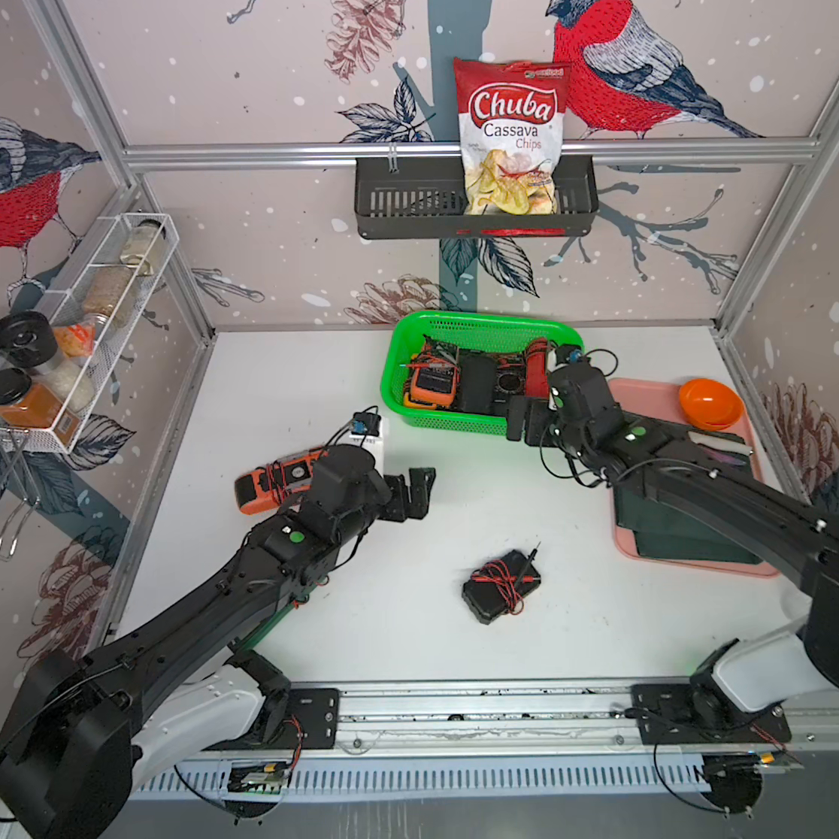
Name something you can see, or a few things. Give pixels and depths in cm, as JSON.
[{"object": "knife on board", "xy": [730, 442], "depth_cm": 101.7}, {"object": "orange bowl", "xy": [706, 403], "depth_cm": 105.4}, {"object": "black lid spice jar", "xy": [22, 337], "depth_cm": 62.7}, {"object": "Chuba cassava chips bag", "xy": [510, 114], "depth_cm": 83.0}, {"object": "white wire spice rack", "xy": [94, 313], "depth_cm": 76.8}, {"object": "orange spice jar", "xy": [16, 401], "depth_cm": 60.2}]
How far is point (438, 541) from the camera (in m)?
0.909
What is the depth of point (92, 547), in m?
0.889
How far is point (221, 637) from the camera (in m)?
0.499
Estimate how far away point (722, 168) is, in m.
1.015
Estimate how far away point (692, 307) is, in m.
1.241
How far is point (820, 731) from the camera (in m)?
0.737
